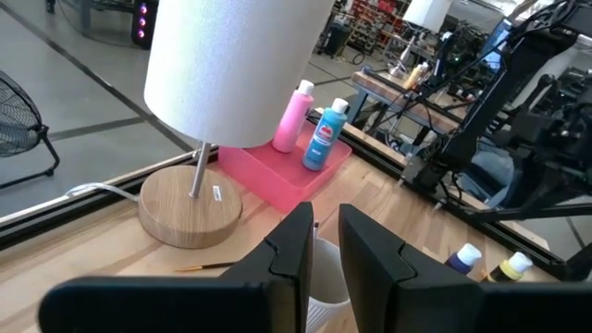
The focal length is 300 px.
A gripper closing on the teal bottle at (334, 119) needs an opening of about 5cm.
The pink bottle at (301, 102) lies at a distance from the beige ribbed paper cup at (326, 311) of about 45cm.
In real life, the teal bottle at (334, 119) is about 16cm long.
